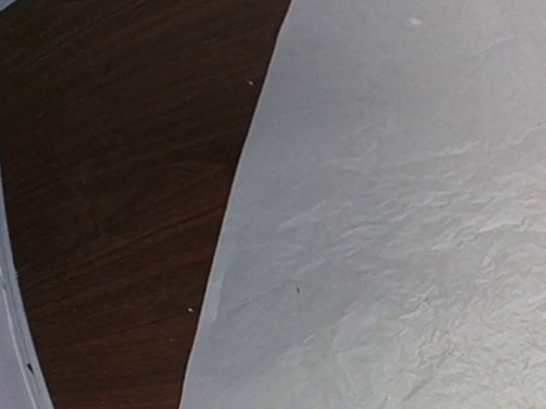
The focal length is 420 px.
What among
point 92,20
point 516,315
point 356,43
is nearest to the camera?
point 516,315

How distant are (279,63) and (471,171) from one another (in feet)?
0.50

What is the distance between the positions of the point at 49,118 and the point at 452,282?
1.098 ft

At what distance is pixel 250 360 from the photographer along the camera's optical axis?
27.1 centimetres

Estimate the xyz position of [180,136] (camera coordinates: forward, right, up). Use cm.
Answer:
(29.6, -6.6, 4.9)

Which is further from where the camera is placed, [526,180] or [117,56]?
[117,56]

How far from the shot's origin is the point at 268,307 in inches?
10.74

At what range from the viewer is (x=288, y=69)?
0.29 m

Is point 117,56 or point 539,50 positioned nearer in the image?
point 539,50

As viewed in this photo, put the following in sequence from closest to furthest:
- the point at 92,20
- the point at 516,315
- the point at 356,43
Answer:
the point at 516,315 → the point at 356,43 → the point at 92,20

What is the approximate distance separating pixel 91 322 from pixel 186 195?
4.87 inches

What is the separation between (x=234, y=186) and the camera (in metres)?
0.28

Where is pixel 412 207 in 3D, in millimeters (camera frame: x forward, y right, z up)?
(264, 90, -1)

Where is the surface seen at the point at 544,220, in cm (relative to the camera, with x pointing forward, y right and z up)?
(24.6, 18.4, -0.9)

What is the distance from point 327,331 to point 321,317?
0.01 meters

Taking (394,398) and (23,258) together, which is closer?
(394,398)

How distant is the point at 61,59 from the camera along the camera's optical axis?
1.065ft

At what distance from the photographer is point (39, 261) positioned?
308mm

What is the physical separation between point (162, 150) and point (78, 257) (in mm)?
105

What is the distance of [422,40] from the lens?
27.3cm

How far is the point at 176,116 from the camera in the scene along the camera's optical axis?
0.30 meters

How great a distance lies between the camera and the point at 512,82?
0.26 metres

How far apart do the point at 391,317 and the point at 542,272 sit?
0.363 feet
